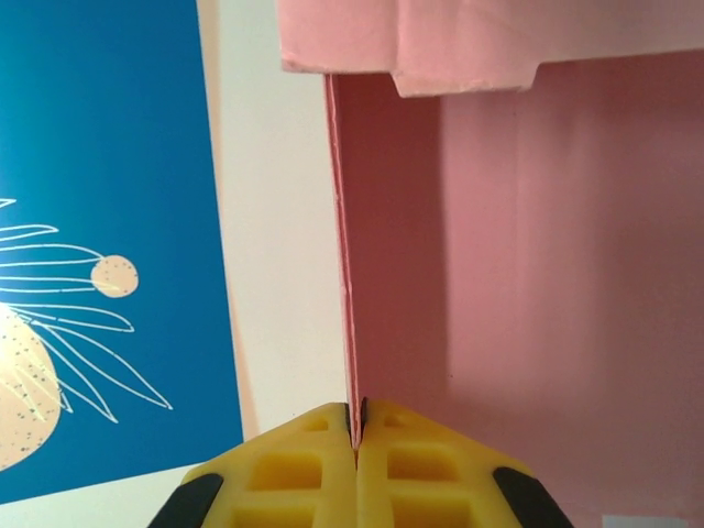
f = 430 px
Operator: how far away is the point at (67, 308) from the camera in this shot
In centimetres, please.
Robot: 35.5cm
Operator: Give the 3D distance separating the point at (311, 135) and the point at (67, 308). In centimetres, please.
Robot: 25.0cm
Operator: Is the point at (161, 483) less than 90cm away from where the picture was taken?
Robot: yes
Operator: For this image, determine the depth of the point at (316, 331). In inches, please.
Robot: 16.3in
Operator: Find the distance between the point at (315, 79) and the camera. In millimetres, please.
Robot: 365mm
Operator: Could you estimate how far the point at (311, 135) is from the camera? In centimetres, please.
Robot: 37.6cm
